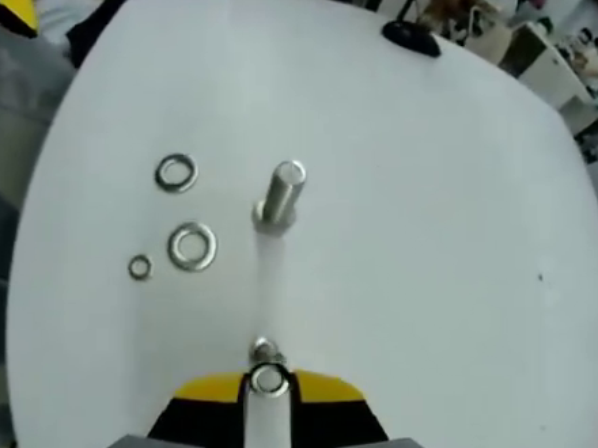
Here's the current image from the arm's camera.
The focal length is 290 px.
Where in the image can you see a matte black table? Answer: matte black table not visible
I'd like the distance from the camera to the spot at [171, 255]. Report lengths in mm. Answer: 189 mm
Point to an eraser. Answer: can't see any eraser
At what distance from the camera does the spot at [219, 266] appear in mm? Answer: 196 mm
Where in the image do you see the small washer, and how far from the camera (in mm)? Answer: [265, 382], 118 mm
